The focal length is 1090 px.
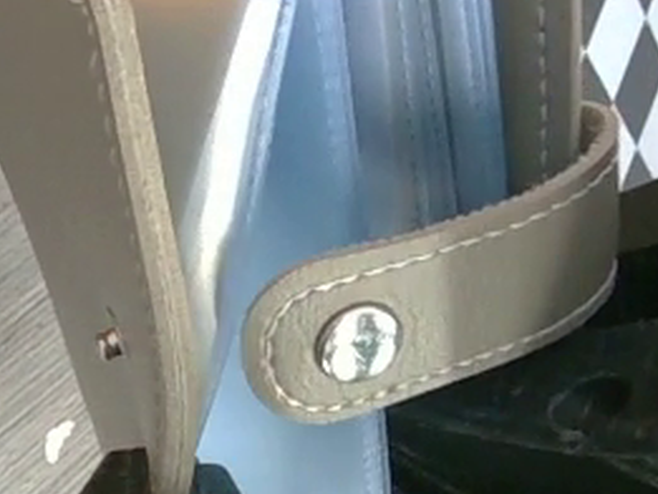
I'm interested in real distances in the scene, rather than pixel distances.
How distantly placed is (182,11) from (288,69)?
0.013 metres

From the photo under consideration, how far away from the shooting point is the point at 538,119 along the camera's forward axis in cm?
13.0

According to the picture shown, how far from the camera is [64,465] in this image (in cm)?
25.1

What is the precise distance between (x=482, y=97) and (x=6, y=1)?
5.3 centimetres

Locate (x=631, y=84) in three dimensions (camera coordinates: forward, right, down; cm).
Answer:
(43.0, 11.0, -5.9)

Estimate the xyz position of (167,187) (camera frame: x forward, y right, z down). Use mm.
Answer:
(110, -17, -6)

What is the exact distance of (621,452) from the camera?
0.393ft

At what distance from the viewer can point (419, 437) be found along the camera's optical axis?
15.0cm

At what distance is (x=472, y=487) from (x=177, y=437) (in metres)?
0.055

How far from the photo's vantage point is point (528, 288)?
0.123 meters

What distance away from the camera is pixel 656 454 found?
0.117m

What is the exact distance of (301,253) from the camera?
12.3 cm

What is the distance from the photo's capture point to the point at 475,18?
124mm

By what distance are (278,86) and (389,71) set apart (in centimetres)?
1.2

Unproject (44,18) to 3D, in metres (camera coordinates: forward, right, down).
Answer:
(0.105, -0.028, -0.022)

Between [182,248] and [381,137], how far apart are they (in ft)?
0.084

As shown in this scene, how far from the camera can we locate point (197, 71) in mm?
109
